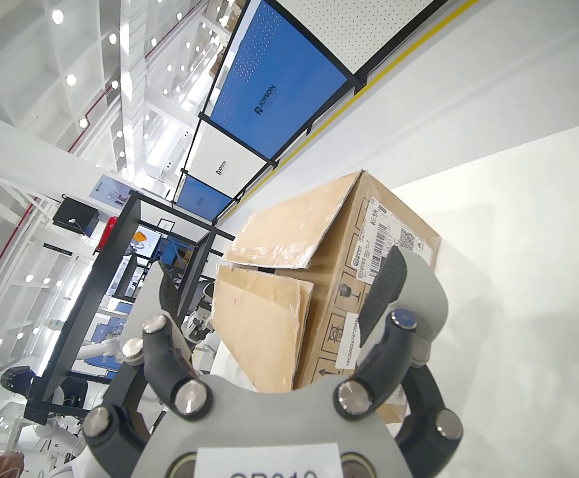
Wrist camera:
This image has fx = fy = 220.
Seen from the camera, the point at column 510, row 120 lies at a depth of 812 millimetres.
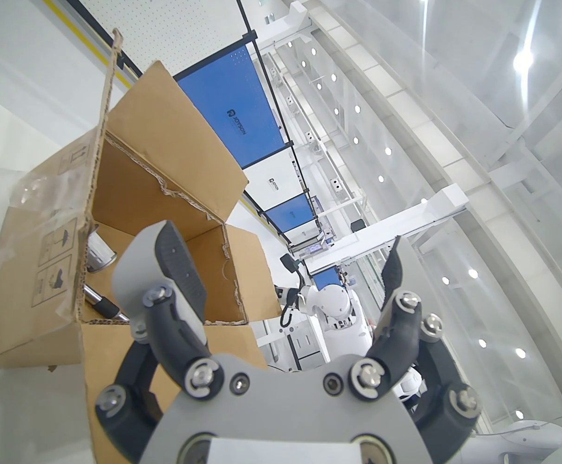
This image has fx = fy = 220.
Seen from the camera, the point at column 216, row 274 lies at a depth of 490 millimetres.
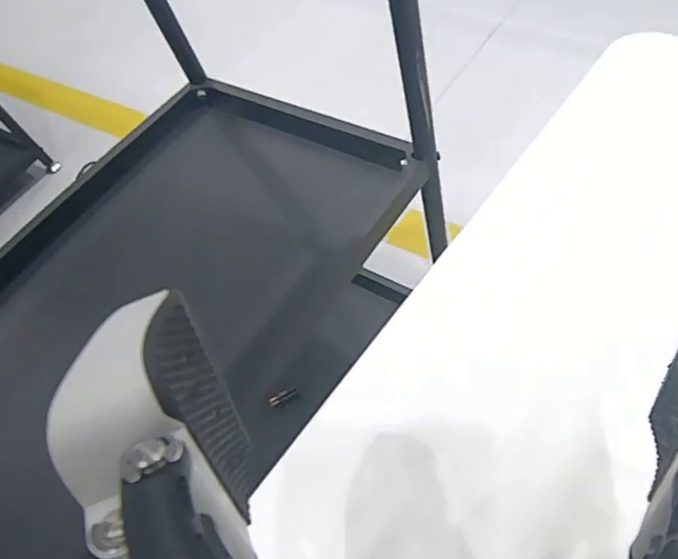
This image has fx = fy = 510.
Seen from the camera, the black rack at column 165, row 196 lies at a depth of 630 millimetres.
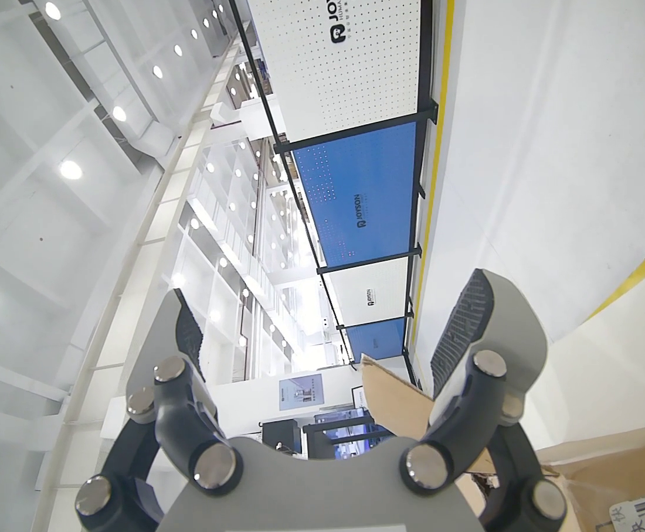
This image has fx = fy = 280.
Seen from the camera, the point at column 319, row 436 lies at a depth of 888 millimetres.
